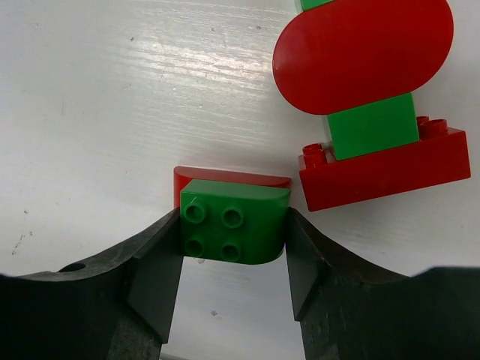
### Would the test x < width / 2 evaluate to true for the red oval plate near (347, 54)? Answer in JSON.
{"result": "no"}

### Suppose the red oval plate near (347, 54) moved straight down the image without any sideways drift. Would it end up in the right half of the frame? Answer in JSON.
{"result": "yes"}

